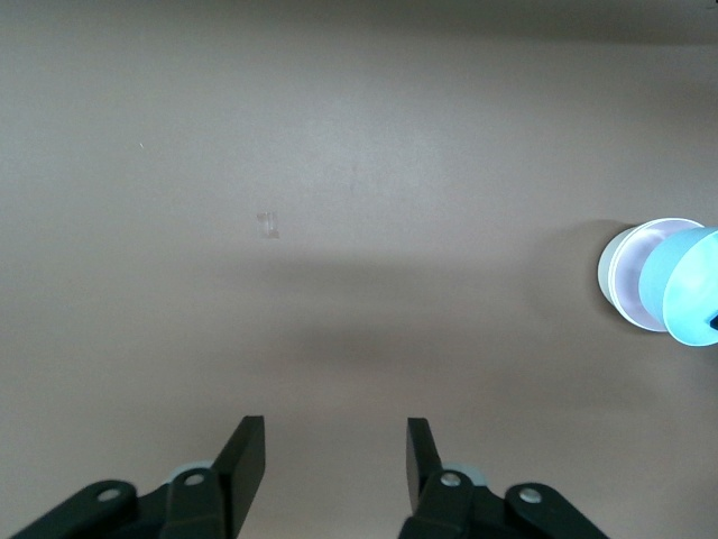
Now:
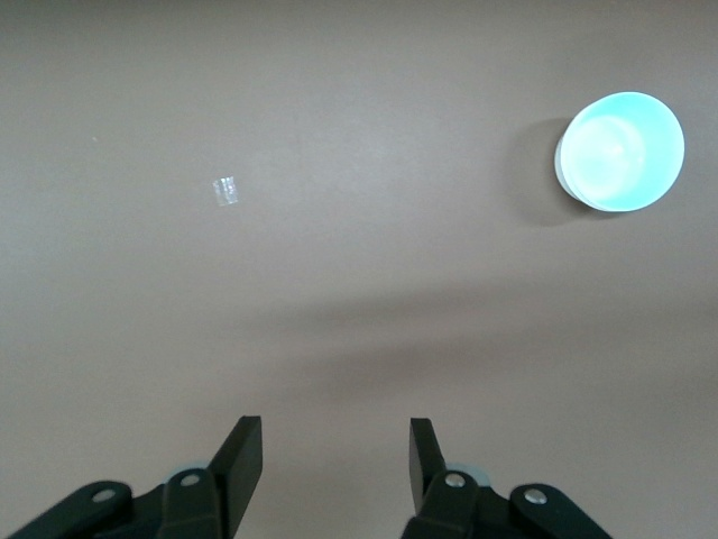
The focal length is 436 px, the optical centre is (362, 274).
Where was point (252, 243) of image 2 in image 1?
[284, 282]
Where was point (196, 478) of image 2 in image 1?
on the gripper
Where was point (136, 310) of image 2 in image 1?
[151, 326]
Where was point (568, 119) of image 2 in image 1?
[626, 224]
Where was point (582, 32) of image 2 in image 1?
[658, 140]
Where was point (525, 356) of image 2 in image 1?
[530, 443]
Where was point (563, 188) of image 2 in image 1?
[601, 288]
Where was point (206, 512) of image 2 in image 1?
on the gripper
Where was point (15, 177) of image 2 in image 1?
[50, 167]
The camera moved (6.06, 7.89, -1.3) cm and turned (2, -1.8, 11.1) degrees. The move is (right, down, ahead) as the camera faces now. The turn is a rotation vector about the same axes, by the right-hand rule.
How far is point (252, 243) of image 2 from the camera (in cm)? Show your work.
Same point in image 1: (284, 282)
Lens distortion: small
Without the rotation = (284, 282) rotated by (-2, 1.8, -11.1) degrees = (302, 311)
Disparity in y = 311 - 243 = 68 px
Pixels from centre = 311 - 274 = 37 px
Depth = (focal length × move down - pixels from centre × move ahead) / disparity = (436 × 7.89 - 37 × (-1.3)) / 68 = (3440.04 - (-48.1)) / 68 = 3488.14 / 68 = 51.3 cm
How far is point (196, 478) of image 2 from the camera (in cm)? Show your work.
Same point in image 1: it moves with the camera, so can't triangulate
Depth ≈ 11.3 cm
